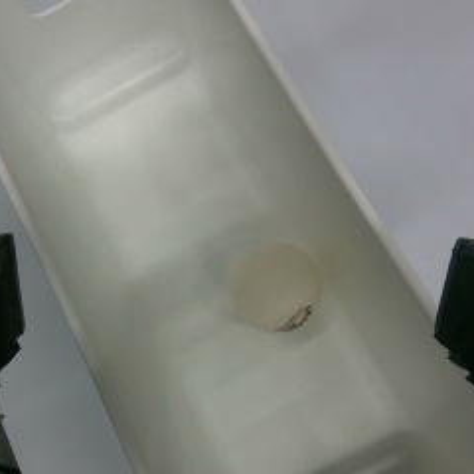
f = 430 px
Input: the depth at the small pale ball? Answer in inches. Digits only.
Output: 8
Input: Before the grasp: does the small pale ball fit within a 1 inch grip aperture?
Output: nope
